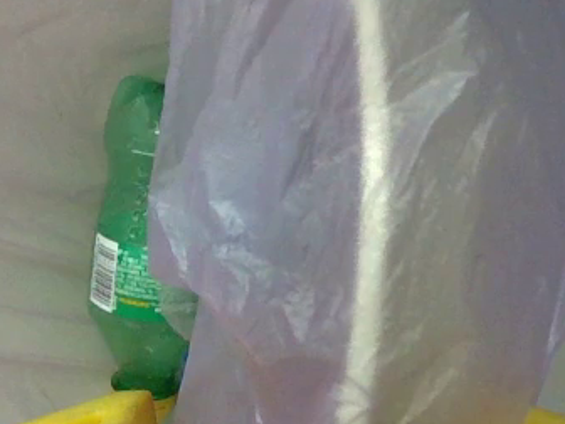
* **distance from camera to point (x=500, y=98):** 2.4 inches
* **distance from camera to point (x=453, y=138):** 2.3 inches
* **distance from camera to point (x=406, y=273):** 2.2 inches
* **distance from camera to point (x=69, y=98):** 11.1 inches
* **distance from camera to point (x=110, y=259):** 11.0 inches
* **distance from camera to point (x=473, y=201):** 2.3 inches
